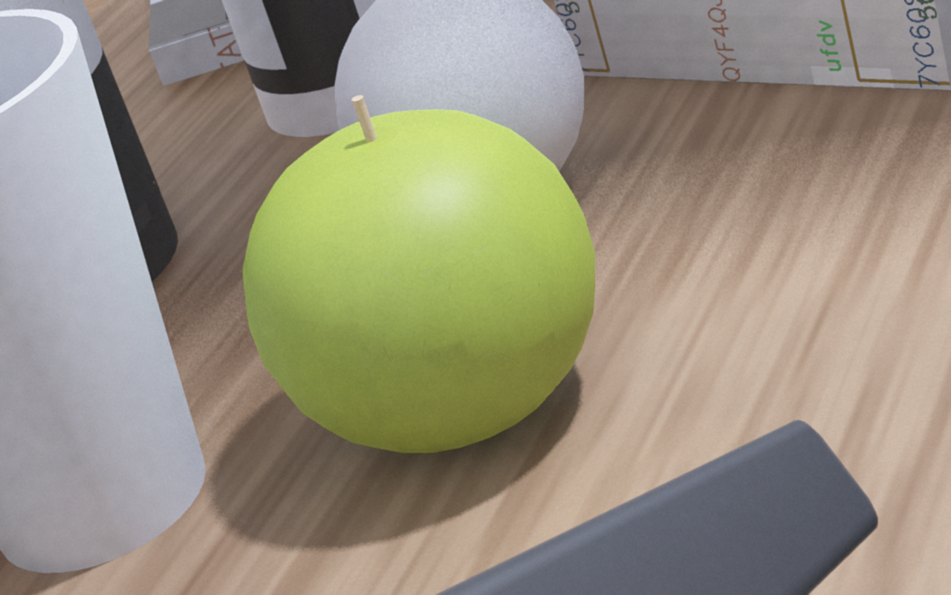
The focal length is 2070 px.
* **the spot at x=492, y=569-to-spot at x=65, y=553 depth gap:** 24.5 centimeters
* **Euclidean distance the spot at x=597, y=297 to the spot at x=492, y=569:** 28.9 centimeters
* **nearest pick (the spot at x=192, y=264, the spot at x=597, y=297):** the spot at x=597, y=297
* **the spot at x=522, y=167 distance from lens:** 44.4 centimeters
